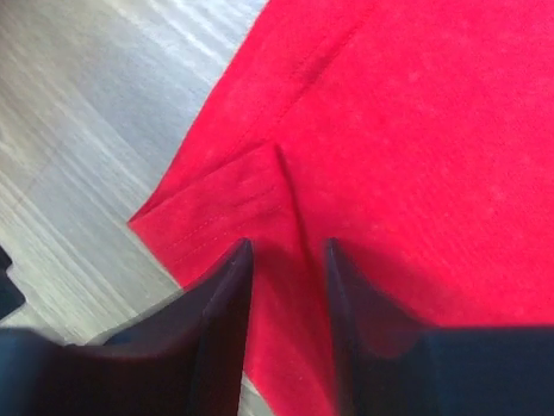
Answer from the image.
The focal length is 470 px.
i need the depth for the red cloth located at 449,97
13.2 centimeters

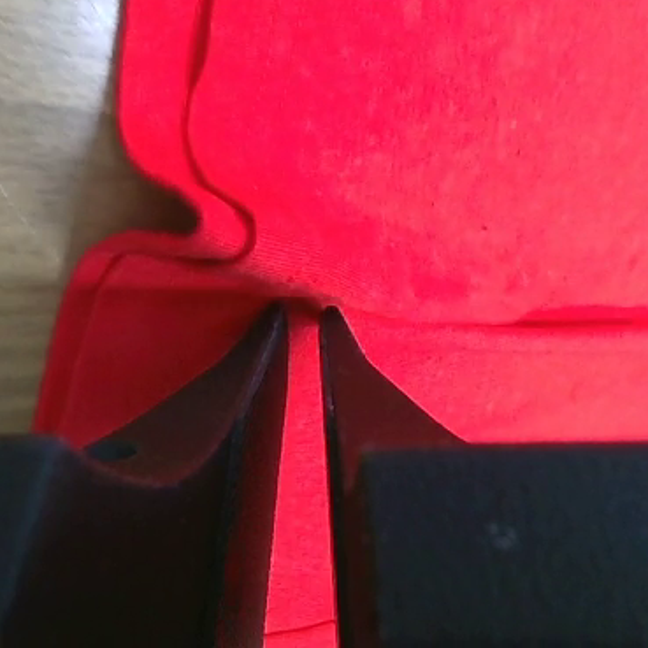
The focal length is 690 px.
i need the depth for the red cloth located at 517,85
17.4 centimeters

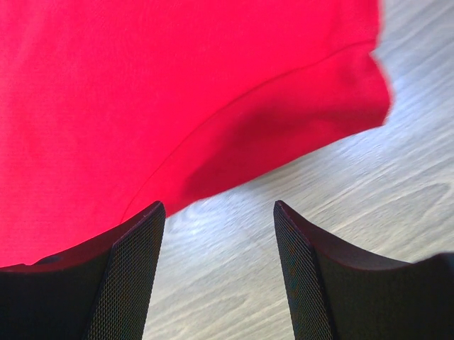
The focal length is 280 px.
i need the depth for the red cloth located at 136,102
16.8 centimeters

